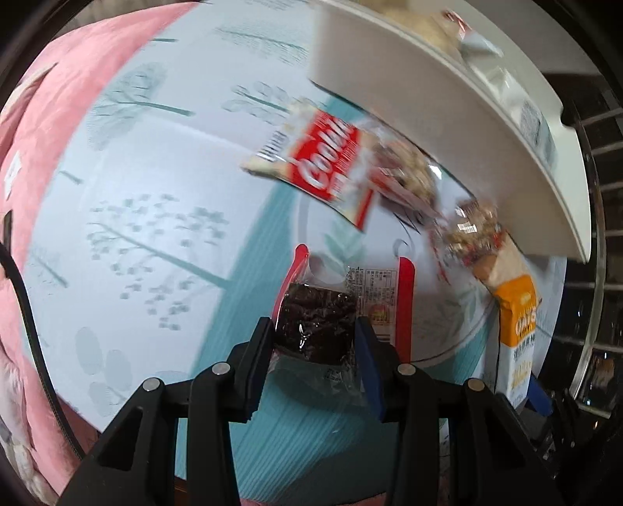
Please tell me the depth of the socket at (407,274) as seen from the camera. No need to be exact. This photo doesn't show any socket.
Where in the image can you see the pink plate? I'd need a view that shows the pink plate, and this one doesn't.
